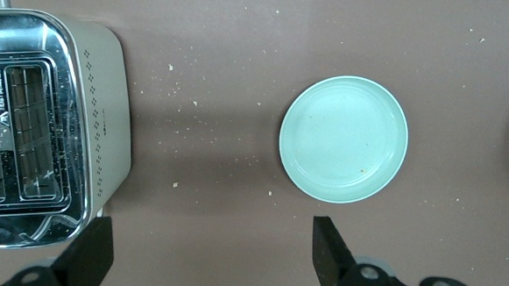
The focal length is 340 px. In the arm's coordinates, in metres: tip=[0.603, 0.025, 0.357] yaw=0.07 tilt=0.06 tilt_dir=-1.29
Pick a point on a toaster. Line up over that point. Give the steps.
Toaster: pixel (34, 161)
Spot straight below the gripper: (225, 100)
Gap right in the picture: about -0.207 m
Gap up in the picture: about -0.036 m
Picture right, in the arm's axes = (cos(yaw), sin(yaw)) = (cos(0.07), sin(0.07)) = (0.998, 0.070)
Picture up, in the arm's axes = (-sin(yaw), cos(yaw)) = (-0.070, 0.998)
Move = gap right * picture right + gap up * picture up = -0.207 * (0.998, 0.070) + (-0.036) * (-0.070, 0.998) = (-0.204, -0.050) m
Target = tip + move = (0.603, 0.025) + (-0.204, -0.050) = (0.399, -0.025) m
Distance to move = sqrt((-0.204)^2 + (-0.050)^2) = 0.210 m
Lined up before moving (within 0.02 m)? 0.210 >= 0.02, so no
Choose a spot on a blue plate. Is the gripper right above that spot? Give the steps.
Blue plate: pixel (343, 130)
Spot straight below the gripper: (225, 100)
Gap right in the picture: about 0.184 m
Gap up in the picture: about -0.050 m
Picture right, in the arm's axes = (cos(yaw), sin(yaw)) = (cos(0.07), sin(0.07)) = (0.998, 0.070)
Picture up, in the arm's axes = (-sin(yaw), cos(yaw)) = (-0.070, 0.998)
Move = gap right * picture right + gap up * picture up = 0.184 * (0.998, 0.070) + (-0.050) * (-0.070, 0.998) = (0.187, -0.037) m
Target = tip + move = (0.603, 0.025) + (0.187, -0.037) = (0.790, -0.012) m
Distance to move = sqrt(0.187^2 + (-0.037)^2) = 0.191 m
Lined up (within 0.02 m)? 0.191 >= 0.02, so no
